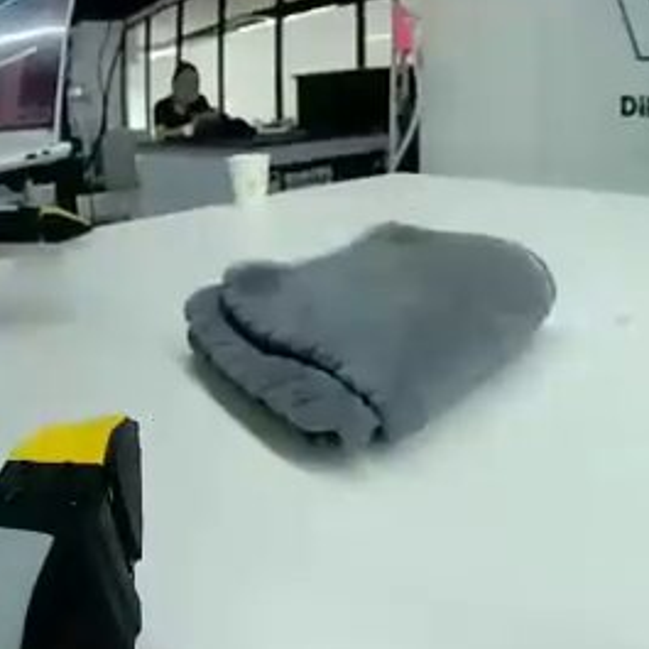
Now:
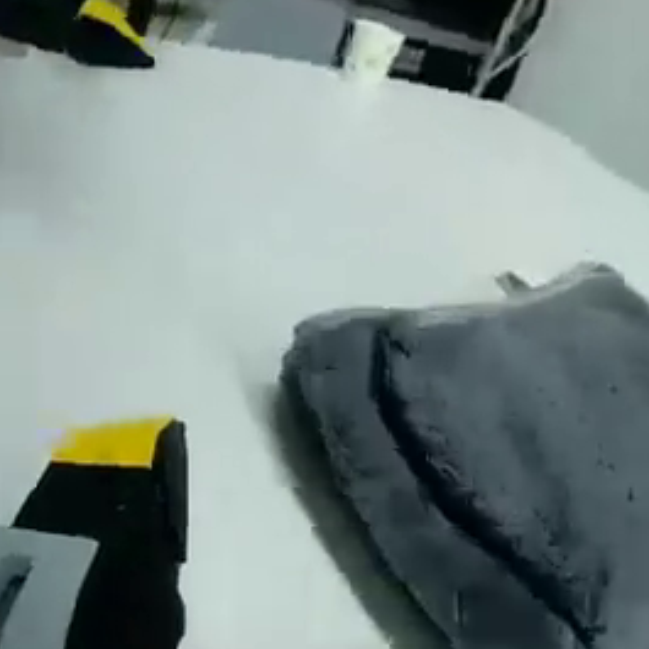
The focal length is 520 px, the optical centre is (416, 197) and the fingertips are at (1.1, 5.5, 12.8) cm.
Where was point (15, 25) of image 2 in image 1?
[9, 231]
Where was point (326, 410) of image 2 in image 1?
[206, 339]
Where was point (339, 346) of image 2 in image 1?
[202, 304]
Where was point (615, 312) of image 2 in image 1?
[393, 242]
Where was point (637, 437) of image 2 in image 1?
[395, 292]
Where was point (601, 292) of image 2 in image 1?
[382, 237]
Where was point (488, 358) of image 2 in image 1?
[299, 285]
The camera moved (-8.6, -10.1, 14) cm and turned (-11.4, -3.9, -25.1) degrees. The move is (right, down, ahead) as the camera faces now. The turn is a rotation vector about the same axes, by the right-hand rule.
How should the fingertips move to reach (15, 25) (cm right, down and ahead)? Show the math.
Same point in image 1: (9, 231)
Lens distortion: too large to triangulate
Depth by eye ≈ 18.5 cm
Right of the camera ≈ -19.4 cm
Down from the camera ≈ -8.3 cm
From the fingertips = (right, down, depth) − fingertips = (-19.4, -8.3, 18.5) − (1.1, 5.5, 12.8) = (-20.5, -13.8, 5.7) cm
Would closing now pinch that exact spot? no
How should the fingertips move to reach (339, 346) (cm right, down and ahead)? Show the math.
Same point in image 1: (202, 304)
Lens distortion: large, but it mostly cancels out here
Corrected for the turn = (202, 304) rotated by (11.4, 3.9, 25.1) degrees = (240, 111)
Parallax in y = 111 − 346 = -235 px
Pixels from centre = 111 − 197 = -86 px
Depth = (focal length × move down − pixels from centre × move ahead) ÷ parallax = (520 × (-10.1) − (-86) × 14) ÷ (-235) = (-5252 − (-1204)) ÷ (-235) = -4048 ÷ (-235) = 17.2 cm
Right of the camera ≈ -2.6 cm
Down from the camera ≈ 5.1 cm
From the fingertips = (right, down, depth) − fingertips = (-2.6, 5.1, 17.2) − (1.1, 5.5, 12.8) = (-3.7, -0.4, 4.4) cm
Would closing now pinch that exact spot? no
